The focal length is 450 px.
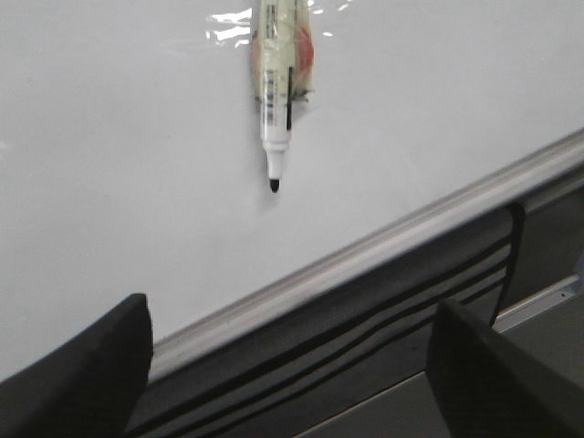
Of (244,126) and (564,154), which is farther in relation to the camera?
(564,154)

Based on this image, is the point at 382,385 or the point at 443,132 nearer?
the point at 443,132

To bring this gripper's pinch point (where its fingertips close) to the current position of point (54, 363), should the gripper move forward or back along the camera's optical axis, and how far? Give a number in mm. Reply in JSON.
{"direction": "back", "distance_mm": 37}

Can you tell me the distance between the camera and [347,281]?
259mm

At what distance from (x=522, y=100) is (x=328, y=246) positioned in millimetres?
134

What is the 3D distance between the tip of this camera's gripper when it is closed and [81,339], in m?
0.050

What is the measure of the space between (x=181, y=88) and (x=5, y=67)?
74 mm

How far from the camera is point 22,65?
0.198 metres

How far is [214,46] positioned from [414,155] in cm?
11.9

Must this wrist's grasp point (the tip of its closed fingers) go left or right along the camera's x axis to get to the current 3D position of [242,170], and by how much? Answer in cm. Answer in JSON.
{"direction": "left", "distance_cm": 2.5}

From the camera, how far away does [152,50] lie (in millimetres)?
207

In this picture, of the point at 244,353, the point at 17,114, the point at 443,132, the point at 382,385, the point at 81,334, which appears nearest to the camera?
the point at 81,334

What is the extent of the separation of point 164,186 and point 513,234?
0.990 ft

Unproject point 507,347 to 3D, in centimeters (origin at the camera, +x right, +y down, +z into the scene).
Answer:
(4.3, 2.9, 9.0)

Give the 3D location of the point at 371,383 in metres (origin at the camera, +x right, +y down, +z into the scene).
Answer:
(0.092, 0.212, 0.525)

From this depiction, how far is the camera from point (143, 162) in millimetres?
220

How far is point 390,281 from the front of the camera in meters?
0.369

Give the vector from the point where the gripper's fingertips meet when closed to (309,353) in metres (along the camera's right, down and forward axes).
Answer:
(0.015, 0.099, 0.274)

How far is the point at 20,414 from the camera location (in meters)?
0.064

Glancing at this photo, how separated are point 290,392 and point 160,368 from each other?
213mm

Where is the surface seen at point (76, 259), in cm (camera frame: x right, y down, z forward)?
(-10.8, 2.9, 22.6)

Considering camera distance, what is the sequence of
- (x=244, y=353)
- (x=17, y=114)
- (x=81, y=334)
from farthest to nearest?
(x=244, y=353), (x=17, y=114), (x=81, y=334)

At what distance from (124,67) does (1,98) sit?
0.054m

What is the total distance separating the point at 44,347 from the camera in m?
0.235

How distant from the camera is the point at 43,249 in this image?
8.71 inches

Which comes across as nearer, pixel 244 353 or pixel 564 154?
pixel 564 154

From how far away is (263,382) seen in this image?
39.3 cm
